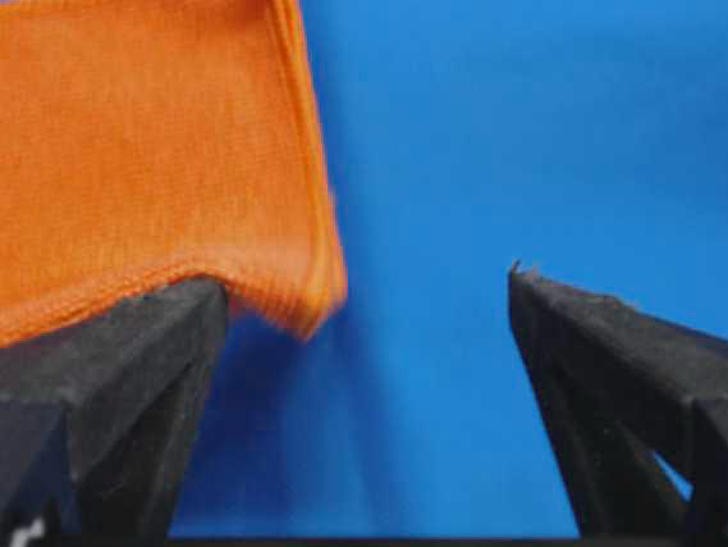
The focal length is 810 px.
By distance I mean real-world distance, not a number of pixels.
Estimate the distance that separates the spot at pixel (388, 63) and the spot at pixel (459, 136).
Straight line: 3.2 centimetres.

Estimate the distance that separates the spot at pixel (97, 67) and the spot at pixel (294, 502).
Straight line: 13.4 centimetres.

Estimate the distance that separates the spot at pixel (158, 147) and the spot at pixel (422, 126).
Straight line: 7.8 centimetres.

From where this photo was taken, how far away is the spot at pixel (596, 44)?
25.7 centimetres, roughly.

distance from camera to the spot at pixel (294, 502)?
I'd estimate 21.3 centimetres.

